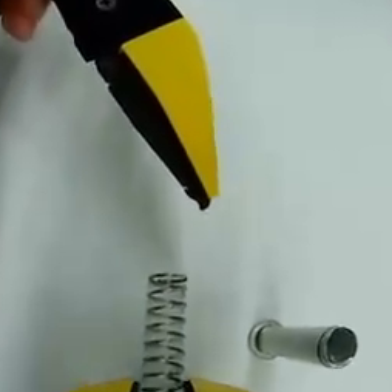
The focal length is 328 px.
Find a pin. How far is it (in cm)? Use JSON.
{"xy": [306, 343], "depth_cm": 7.9}
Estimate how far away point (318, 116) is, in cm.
15.5
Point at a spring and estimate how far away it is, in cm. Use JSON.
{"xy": [167, 323], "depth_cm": 12.2}
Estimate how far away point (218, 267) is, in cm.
13.4
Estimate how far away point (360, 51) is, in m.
0.174
